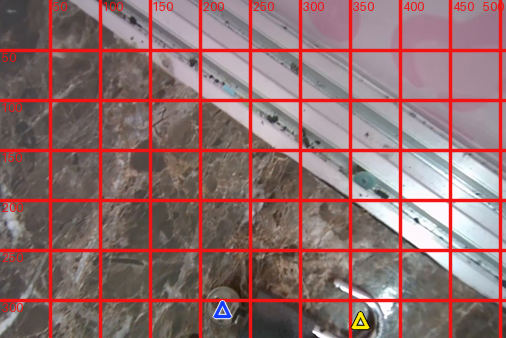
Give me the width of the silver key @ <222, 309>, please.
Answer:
1.6 centimeters
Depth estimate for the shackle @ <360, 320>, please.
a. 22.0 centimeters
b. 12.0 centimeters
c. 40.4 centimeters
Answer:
b
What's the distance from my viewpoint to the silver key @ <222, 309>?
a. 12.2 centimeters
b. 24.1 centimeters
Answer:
a
